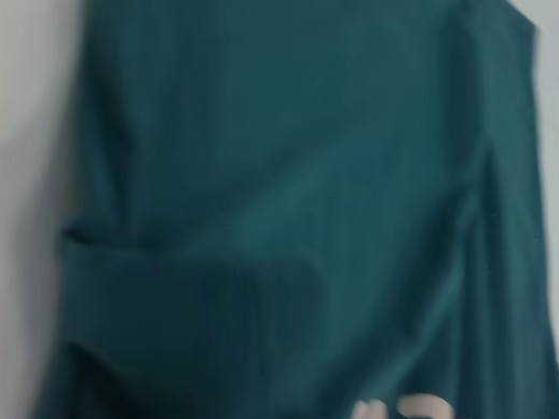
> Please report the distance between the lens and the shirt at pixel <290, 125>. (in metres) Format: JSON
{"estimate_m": 0.328}
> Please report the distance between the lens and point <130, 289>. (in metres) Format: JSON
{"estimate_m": 0.225}
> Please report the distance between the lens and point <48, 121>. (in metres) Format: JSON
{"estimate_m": 0.222}
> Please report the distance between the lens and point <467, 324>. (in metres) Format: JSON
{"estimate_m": 0.410}
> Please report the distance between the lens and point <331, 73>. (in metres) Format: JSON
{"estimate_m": 0.370}
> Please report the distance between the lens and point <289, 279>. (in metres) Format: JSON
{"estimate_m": 0.298}
